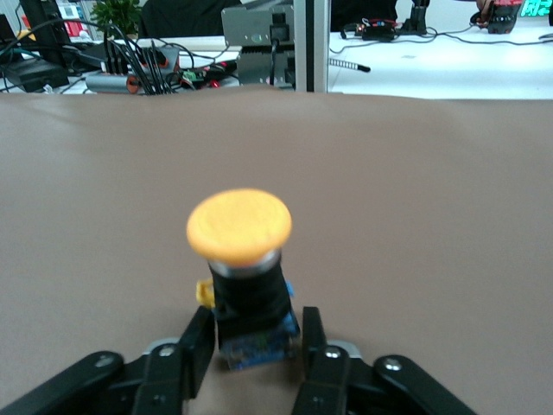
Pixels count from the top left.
Q1. Depth estimate for the surface at (494, 173), please.
A. 14.6 centimetres B. 7.6 centimetres C. 28.2 centimetres
A1. C

Q2. At what distance from the camera does the surface at (128, 357) appear?
A. 16.2 centimetres B. 31.5 centimetres
A2. A

Q3. which of the surface at (203, 262) and the surface at (371, 356) does the camera see from farther away
A. the surface at (371, 356) B. the surface at (203, 262)
A3. B

Q4. What distance is the surface at (263, 131) from the camera at?
A. 22.7 centimetres B. 38.4 centimetres C. 65.1 centimetres D. 110.3 centimetres
A4. B

Q5. Check if the surface at (139, 230) is closer to camera than the surface at (242, 118).
A. No B. Yes
A5. B

Q6. How far is the surface at (371, 356) to the surface at (128, 357)?
A. 11.7 centimetres B. 22.7 centimetres C. 44.1 centimetres D. 6.0 centimetres
A6. A

Q7. Kindly provide the distance between the surface at (203, 262) and the surface at (263, 131).
A. 81.7 centimetres B. 41.6 centimetres C. 10.8 centimetres D. 21.2 centimetres
A7. D

